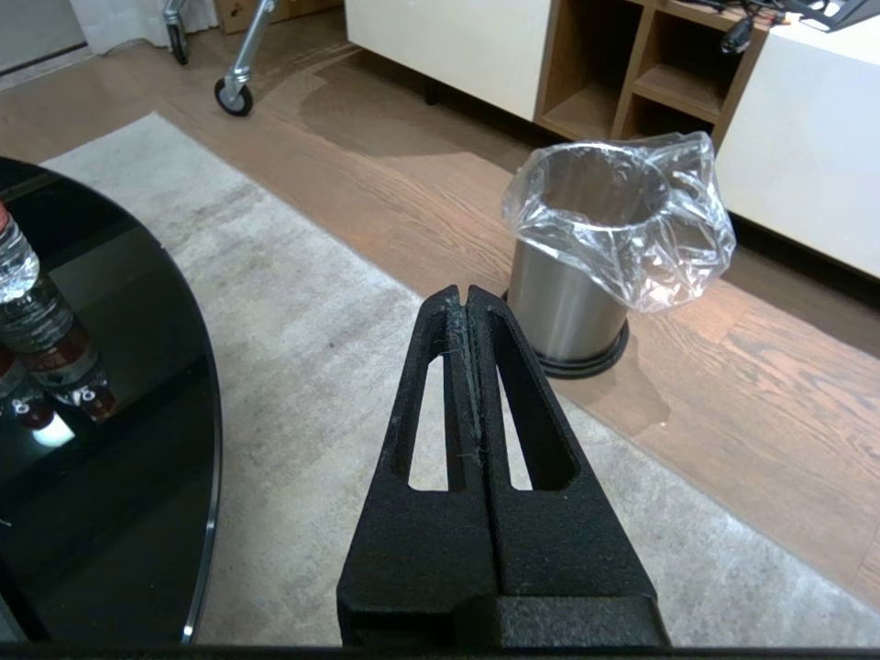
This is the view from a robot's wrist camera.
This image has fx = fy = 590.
(1) Can you estimate how wide the trash bin at 613,209 actually is? Use cm.
Solution: 30.7 cm
